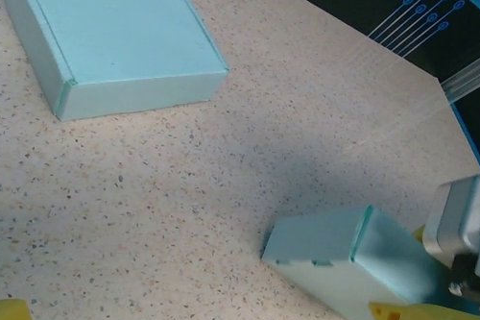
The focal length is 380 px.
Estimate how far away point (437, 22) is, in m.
0.68
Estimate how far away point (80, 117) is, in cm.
27.8
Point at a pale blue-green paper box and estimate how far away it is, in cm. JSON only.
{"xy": [115, 45], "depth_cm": 27.5}
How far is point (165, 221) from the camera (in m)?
0.28
